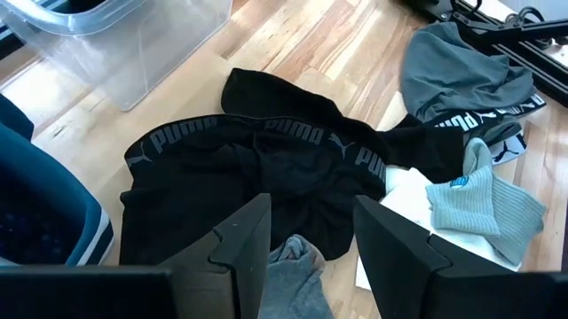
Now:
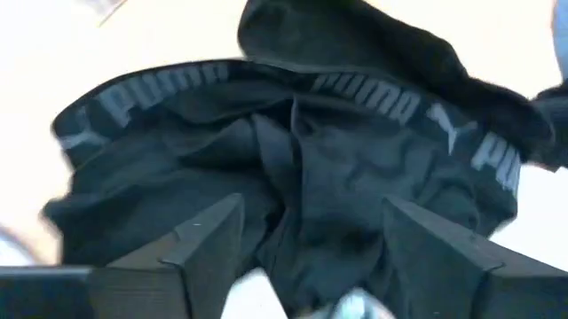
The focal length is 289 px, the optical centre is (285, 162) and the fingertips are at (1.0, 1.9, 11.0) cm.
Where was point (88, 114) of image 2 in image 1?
[143, 146]
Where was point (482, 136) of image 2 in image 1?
[359, 149]
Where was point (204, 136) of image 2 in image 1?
[206, 155]
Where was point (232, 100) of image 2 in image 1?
[220, 136]
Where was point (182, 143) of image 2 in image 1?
[194, 160]
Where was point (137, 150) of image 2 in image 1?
[168, 164]
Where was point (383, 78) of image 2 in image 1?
[302, 121]
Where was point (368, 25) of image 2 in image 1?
[292, 93]
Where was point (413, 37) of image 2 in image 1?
[314, 98]
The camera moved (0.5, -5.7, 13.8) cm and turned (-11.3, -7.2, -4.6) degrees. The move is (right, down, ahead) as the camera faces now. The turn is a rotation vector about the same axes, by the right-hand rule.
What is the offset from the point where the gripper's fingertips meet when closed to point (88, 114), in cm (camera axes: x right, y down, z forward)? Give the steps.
In image 1: (143, 146)
Lens distortion: small
With the camera's turn undone = (143, 146) rotated by (11.3, 7.2, 4.6) degrees = (186, 80)
Disparity in x = 186 - 88 = 98 px
Pixels from centre = 186 - 285 = -99 px
Depth = (focal length × move right - pixels from centre × move ahead) / disparity = (289 × 0.5 - (-99) × 13.8) / 98 = (144.5 - (-1366.2)) / 98 = 1510.7 / 98 = 15.4 cm
Right of the camera ≈ -10.7 cm
Down from the camera ≈ -2.6 cm
From the fingertips = (right, down, depth) - fingertips = (-10.7, -2.6, 15.4) - (1.0, 1.9, 11.0) = (-11.7, -4.5, 4.4) cm
Would the fingertips close on that exact spot? no
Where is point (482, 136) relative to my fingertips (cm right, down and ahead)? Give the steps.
In image 1: (359, 149)
Lens distortion: small
With the camera's turn undone = (359, 149) rotated by (11.3, 7.2, 4.6) degrees = (405, 97)
Disparity in x = 405 - 482 = -77 px
Pixels from centre = 405 - 285 = 120 px
Depth = (focal length × move right - pixels from centre × move ahead) / disparity = (289 × 0.5 - 120 × 13.8) / (-77) = (144.5 - 1656) / (-77) = -1511.5 / (-77) = 19.6 cm
Right of the camera ≈ 13.5 cm
Down from the camera ≈ -1.7 cm
From the fingertips = (right, down, depth) - fingertips = (13.5, -1.7, 19.6) - (1.0, 1.9, 11.0) = (12.5, -3.6, 8.6) cm
Would the fingertips close on that exact spot? no
